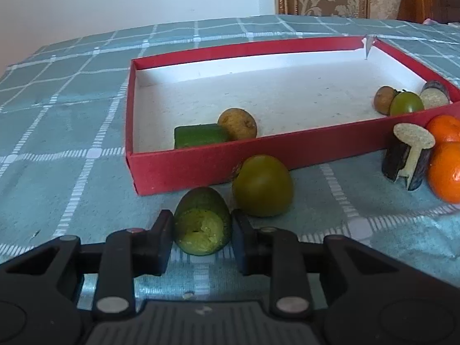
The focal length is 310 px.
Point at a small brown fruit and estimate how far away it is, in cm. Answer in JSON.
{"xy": [385, 99], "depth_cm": 24.6}
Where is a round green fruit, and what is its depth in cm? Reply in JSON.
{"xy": [263, 185], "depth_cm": 16.2}
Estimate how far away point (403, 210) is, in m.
0.16
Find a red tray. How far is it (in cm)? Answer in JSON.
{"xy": [211, 166], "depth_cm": 18.6}
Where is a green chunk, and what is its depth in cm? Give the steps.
Location: (199, 135)
Endpoints: (173, 138), (228, 132)
Span in the image = sqrt((228 - 173)^2 + (138 - 132)^2) = 55 px
Physical span: about 3.5 cm
Distance from the camera = focal length * physical span / span in the image = 310 * 3.5 / 55 = 19.7 cm
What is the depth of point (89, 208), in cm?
19.2
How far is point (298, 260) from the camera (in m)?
0.08
